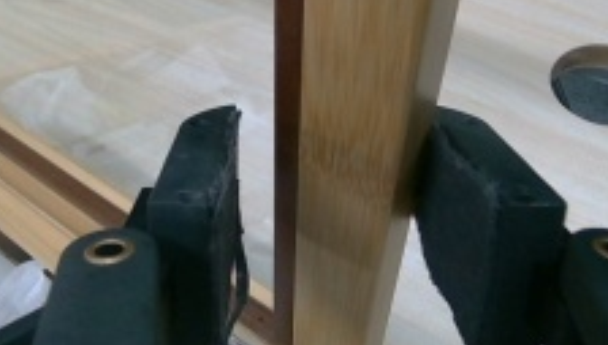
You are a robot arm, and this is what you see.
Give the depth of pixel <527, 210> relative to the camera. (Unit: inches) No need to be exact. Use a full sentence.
From the viewpoint of this photo, pixel <527, 210> is 3 inches away.
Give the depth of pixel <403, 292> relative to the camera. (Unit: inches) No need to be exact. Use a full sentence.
From the viewpoint of this photo, pixel <403, 292> is 10 inches away.
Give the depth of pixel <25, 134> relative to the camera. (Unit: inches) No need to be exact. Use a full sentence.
From the viewpoint of this photo, pixel <25, 134> is 8 inches away.
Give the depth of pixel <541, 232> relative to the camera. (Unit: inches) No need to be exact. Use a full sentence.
From the viewpoint of this photo, pixel <541, 232> is 3 inches away.
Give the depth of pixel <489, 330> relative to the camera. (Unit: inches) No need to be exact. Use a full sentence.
From the viewpoint of this photo, pixel <489, 330> is 3 inches away.
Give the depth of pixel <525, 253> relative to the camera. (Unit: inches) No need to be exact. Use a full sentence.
From the viewpoint of this photo, pixel <525, 253> is 3 inches away.
